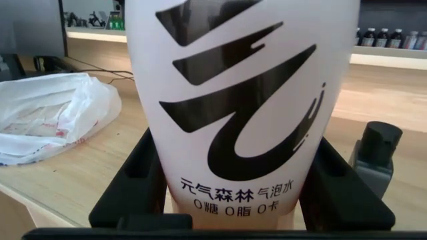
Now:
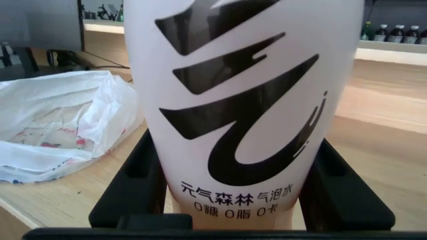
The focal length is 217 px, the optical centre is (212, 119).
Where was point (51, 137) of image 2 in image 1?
[33, 130]
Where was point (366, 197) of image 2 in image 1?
on the gripper
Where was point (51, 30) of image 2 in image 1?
[35, 38]
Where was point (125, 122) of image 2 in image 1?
[97, 115]
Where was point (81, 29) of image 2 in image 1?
[63, 36]
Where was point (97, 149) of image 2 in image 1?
[70, 136]
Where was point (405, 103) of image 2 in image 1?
[340, 93]
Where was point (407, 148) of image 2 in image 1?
[340, 131]
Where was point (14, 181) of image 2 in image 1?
[0, 164]
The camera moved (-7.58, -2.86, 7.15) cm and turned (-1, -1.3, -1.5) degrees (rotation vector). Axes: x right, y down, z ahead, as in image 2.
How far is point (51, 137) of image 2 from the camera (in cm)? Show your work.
In image 1: (33, 130)
Lens distortion: small
Without the rotation = (33, 130) rotated by (1, 1.3, 1.5) degrees = (41, 122)
Shift in y = 122 - 137 = -15 px
Pixels from centre = 122 - 119 = 3 px
Depth = (focal length * move down - pixels from centre * move ahead) / shift = (217 * (-2.86) - 3 * 7.15) / (-15) = (-620.62 - 21.45) / (-15) = -642.07 / (-15) = 42.8 cm
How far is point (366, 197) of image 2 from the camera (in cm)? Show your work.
In image 1: it moves with the camera, so can't triangulate
Depth: about 6.9 cm
